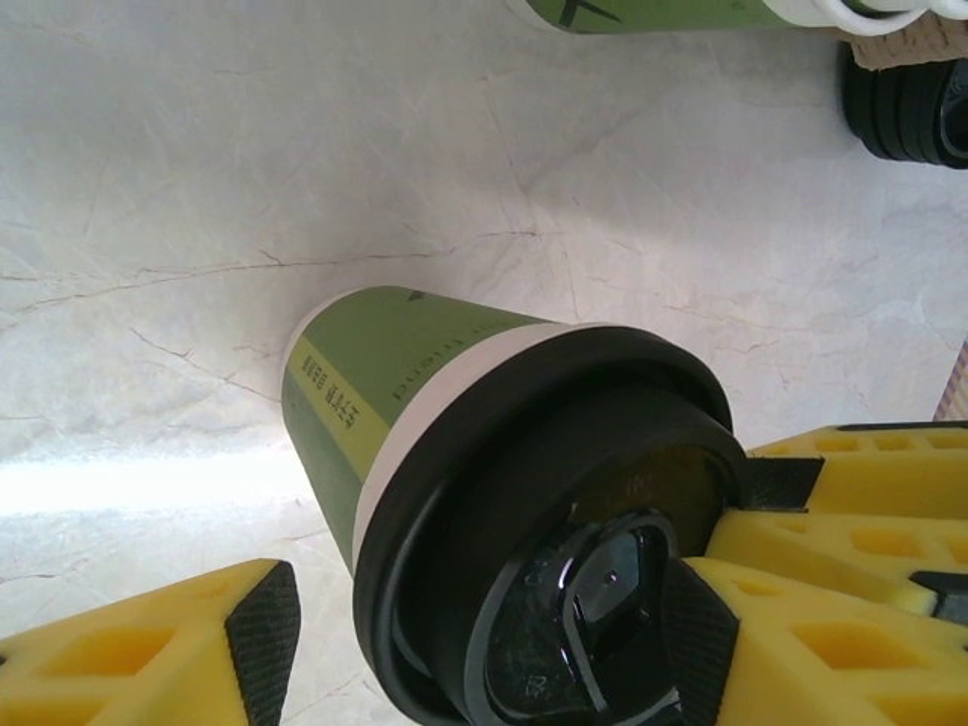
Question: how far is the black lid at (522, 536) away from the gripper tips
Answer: Around 1.3 cm

